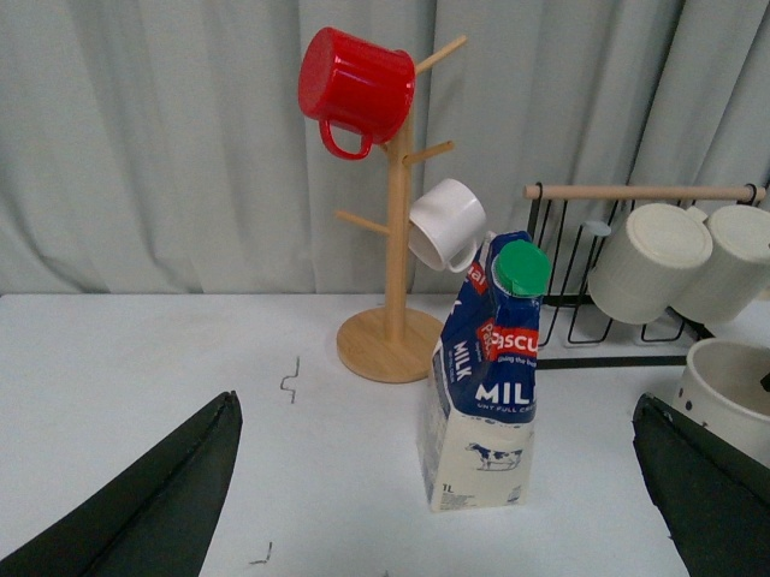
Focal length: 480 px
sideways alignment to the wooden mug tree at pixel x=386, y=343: 0.006 m to the left
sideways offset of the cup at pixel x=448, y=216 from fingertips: 0.052 m to the right
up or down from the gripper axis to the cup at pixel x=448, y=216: down
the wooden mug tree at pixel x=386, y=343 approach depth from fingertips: 0.352 m
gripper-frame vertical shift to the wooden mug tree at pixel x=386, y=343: 0.238 m down
